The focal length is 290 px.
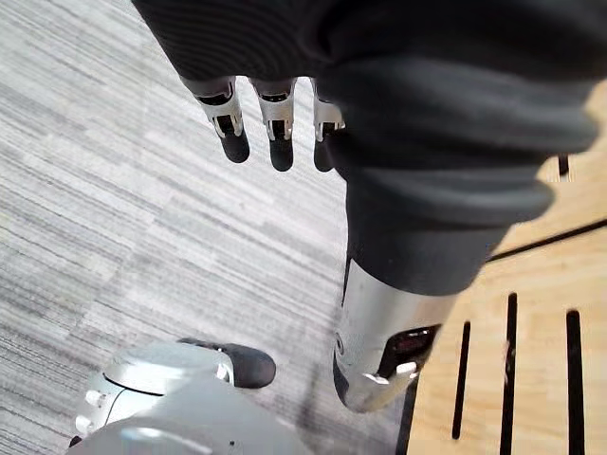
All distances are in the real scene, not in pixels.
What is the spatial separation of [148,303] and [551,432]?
0.675 metres

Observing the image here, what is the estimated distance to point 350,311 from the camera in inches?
3.85

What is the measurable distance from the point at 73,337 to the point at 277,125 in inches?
22.28

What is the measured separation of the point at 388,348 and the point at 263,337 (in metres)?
0.552

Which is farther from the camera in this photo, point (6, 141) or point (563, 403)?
point (6, 141)

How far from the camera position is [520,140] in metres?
0.052

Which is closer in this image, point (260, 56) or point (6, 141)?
point (260, 56)

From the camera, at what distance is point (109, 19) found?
2.356ft

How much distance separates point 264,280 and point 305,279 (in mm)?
99

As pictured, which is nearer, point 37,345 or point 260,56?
point 260,56

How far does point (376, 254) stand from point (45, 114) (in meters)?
0.821

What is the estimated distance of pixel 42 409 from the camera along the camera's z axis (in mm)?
456

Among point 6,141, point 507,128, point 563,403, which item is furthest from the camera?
point 6,141

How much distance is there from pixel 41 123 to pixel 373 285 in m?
0.807

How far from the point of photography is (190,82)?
4.07 inches

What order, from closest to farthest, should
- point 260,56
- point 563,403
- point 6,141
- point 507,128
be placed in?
point 507,128 < point 260,56 < point 563,403 < point 6,141

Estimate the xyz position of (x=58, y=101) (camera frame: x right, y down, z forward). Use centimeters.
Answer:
(-54.6, -29.0, 61.7)

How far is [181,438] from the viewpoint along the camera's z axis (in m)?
0.160

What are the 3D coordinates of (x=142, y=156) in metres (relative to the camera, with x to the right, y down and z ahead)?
(-0.373, -0.176, 0.636)

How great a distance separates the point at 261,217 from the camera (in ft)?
2.223

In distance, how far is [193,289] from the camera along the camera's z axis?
58.0 centimetres

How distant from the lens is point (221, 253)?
24.39 inches

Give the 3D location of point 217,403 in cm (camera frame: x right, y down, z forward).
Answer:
(-7.6, 13.6, 23.4)
